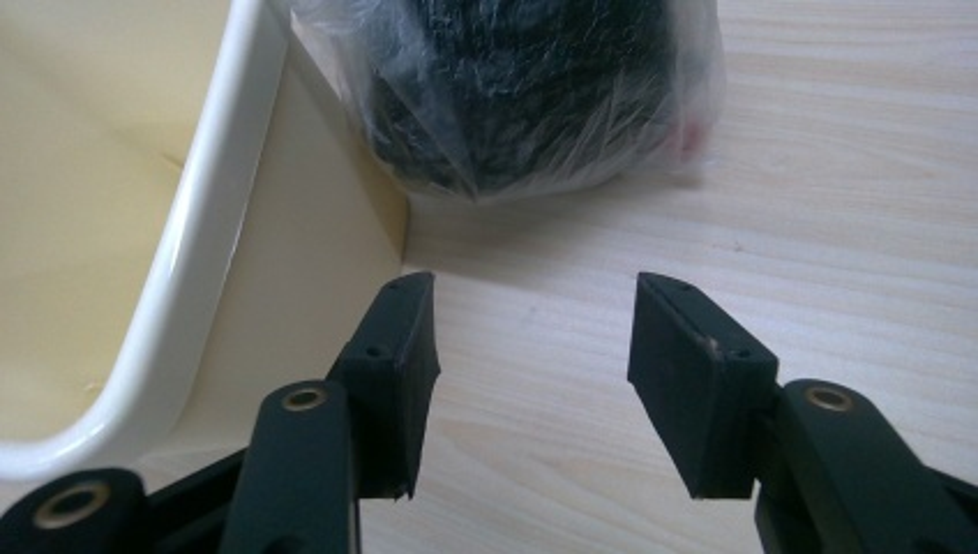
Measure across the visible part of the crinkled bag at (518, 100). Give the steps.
True size: about 15.6 cm
Edge pixels: (342, 100), (718, 100)
Size in the image = 718 - 342 = 376 px
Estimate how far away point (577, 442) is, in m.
0.227
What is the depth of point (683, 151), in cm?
23.0
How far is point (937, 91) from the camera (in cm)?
23.9
